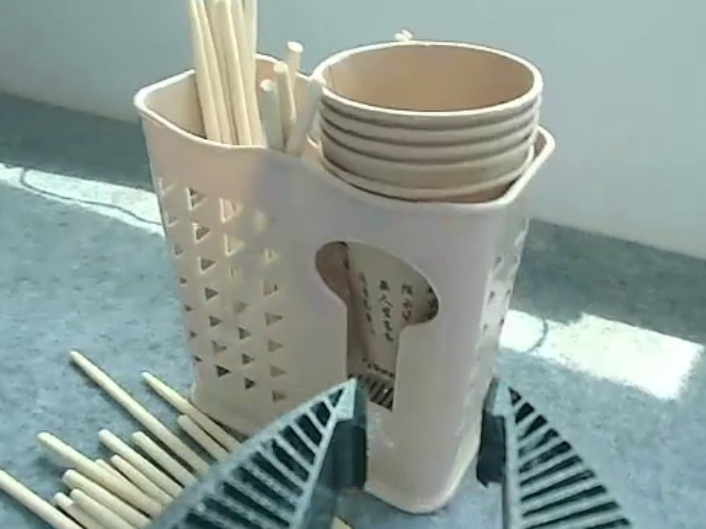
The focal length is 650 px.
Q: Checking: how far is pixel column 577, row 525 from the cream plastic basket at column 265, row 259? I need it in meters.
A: 0.181 m.
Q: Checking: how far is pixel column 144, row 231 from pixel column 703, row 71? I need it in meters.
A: 0.380 m.
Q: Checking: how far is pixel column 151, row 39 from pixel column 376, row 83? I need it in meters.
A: 0.375 m.
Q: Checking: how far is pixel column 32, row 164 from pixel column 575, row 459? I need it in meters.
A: 0.529 m.
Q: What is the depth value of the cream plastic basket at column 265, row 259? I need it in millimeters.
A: 251 mm.
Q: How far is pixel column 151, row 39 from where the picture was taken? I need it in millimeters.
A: 558 mm.
